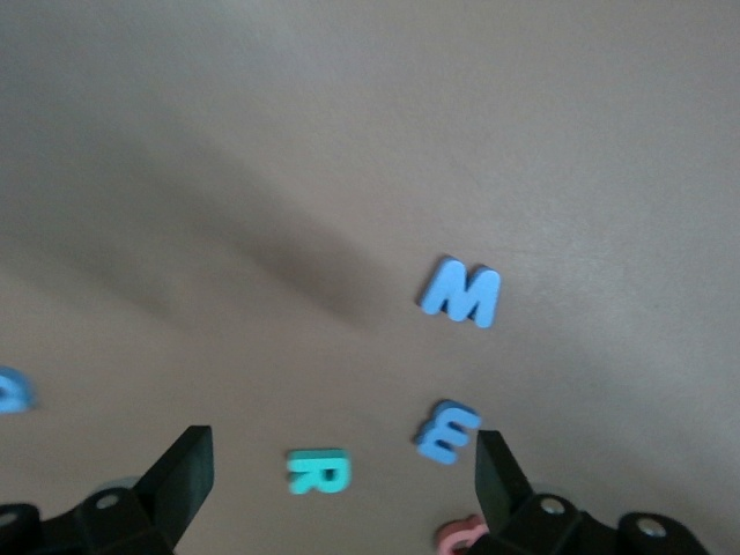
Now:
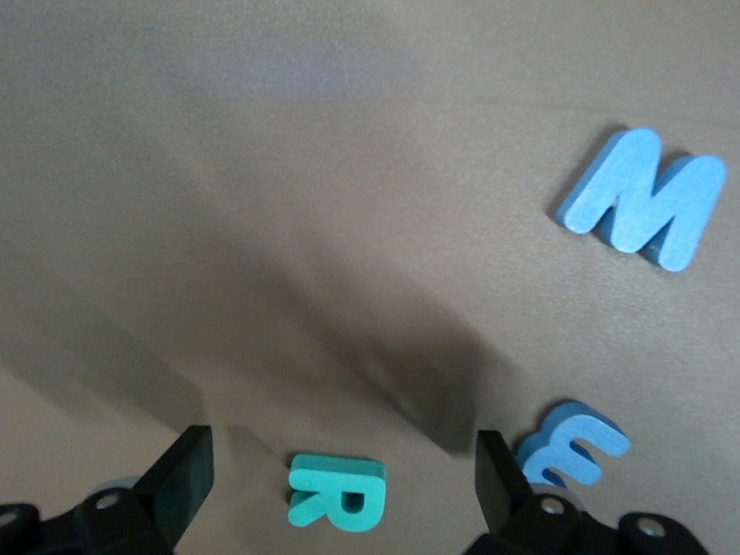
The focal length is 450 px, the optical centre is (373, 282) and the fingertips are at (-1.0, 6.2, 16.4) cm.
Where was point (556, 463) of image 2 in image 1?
[442, 436]
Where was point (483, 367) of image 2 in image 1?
[394, 386]
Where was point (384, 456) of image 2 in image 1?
[346, 445]
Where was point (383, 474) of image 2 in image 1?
[347, 456]
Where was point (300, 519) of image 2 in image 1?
[298, 489]
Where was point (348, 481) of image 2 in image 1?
[326, 463]
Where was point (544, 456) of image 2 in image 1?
[434, 433]
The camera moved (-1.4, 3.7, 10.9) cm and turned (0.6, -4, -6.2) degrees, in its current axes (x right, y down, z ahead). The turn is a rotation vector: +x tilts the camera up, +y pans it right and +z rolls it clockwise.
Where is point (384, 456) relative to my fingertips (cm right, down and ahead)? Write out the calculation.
In image 1: (346, 445)
Lens distortion: small, but the point shifts too little to triangulate reliably
Depth by eye ≈ 15.6 cm
Right of the camera = (x - centre x) * depth / focal length = (384 - 373) * 15.6 / 450 = 0.4 cm
Down from the camera = (y - centre y) * depth / focal length = (456 - 282) * 15.6 / 450 = 6.0 cm
From the fingertips = (right, down, depth) - fingertips = (0.4, 6.0, 15.6) - (-1.0, 6.2, 16.4) = (1.4, -0.2, -0.8) cm
Between the fingers? yes
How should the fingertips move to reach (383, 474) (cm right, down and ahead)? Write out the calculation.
In image 1: (347, 456)
Lens distortion: small, but the point shifts too little to triangulate reliably
Depth by eye ≈ 15.4 cm
Right of the camera = (x - centre x) * depth / focal length = (383 - 373) * 15.4 / 450 = 0.3 cm
Down from the camera = (y - centre y) * depth / focal length = (474 - 282) * 15.4 / 450 = 6.6 cm
From the fingertips = (right, down, depth) - fingertips = (0.3, 6.6, 15.4) - (-1.0, 6.2, 16.4) = (1.3, 0.4, -1.0) cm
Between the fingers? yes
